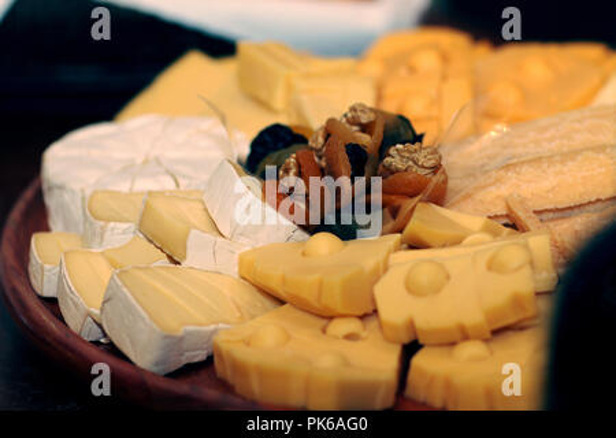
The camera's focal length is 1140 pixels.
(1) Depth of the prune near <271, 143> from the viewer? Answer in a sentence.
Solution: The distance from the camera to the prune near <271, 143> is 58.6 cm.
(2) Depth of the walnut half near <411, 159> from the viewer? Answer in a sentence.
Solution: The distance from the camera to the walnut half near <411, 159> is 53.7 cm.
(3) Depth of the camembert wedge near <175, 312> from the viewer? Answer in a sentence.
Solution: The distance from the camera to the camembert wedge near <175, 312> is 48.2 cm.
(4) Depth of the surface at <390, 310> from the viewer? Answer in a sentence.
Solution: The distance from the camera to the surface at <390, 310> is 46.0 cm.
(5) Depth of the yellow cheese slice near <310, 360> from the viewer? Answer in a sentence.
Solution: The distance from the camera to the yellow cheese slice near <310, 360> is 45.7 cm.
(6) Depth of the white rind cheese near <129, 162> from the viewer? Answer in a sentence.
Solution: The distance from the camera to the white rind cheese near <129, 162> is 63.2 cm.
